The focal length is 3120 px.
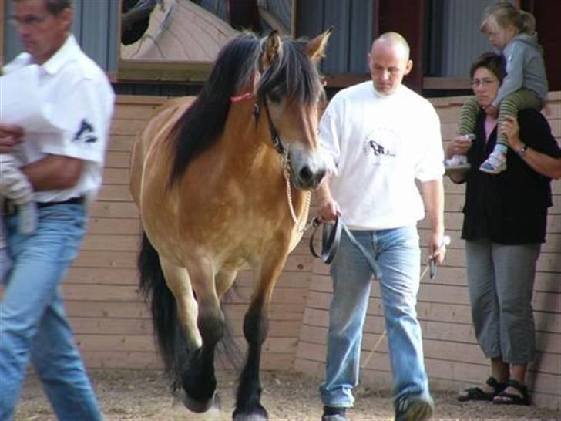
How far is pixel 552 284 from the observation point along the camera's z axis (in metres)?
19.3

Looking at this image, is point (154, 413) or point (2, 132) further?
point (154, 413)

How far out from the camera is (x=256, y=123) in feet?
54.0

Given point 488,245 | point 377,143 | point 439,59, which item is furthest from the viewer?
point 439,59

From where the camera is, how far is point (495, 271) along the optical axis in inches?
757

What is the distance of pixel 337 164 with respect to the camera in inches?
651

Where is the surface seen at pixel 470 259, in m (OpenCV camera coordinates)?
(1.19, 0.31, 19.56)

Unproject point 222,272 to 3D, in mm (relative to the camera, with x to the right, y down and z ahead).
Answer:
(-331, 353, 17766)

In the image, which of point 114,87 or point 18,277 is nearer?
point 18,277

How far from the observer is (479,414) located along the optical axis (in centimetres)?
1858

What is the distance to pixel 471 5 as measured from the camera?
23.9m

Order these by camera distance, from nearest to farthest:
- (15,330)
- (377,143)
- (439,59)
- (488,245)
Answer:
(15,330) < (377,143) < (488,245) < (439,59)

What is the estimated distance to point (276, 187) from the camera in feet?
54.6

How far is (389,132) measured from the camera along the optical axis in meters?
16.4

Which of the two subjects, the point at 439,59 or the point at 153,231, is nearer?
the point at 153,231

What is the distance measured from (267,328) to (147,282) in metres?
3.11

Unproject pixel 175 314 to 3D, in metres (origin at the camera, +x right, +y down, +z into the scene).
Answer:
(-0.67, 0.66, 19.80)

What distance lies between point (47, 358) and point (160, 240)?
22.2ft

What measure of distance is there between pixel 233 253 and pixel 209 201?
37cm

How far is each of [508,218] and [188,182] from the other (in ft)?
8.56

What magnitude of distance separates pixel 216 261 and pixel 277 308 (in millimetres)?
5620

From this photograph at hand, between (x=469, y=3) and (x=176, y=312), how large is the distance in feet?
16.8

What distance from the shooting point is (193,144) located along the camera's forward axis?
17.3 m
